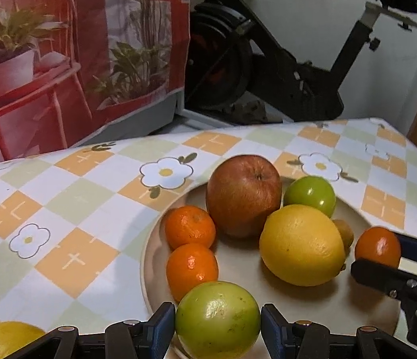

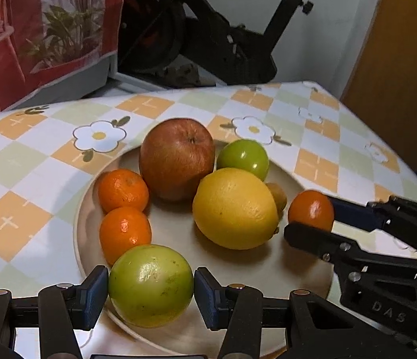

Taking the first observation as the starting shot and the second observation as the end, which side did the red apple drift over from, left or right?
right
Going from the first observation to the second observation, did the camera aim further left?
no
